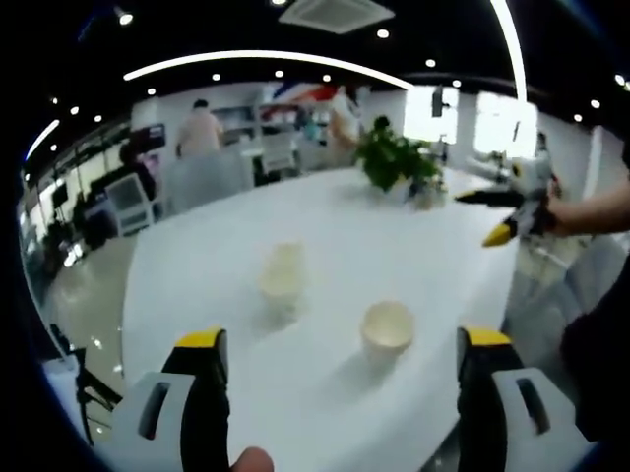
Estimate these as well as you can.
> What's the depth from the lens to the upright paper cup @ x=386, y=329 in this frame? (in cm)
24.5
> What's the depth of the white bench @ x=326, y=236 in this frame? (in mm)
628
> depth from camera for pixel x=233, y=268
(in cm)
49.0
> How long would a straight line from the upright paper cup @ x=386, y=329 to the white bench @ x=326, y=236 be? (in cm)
41.5
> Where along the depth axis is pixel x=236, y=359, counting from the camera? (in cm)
28.3
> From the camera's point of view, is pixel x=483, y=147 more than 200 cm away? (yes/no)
yes
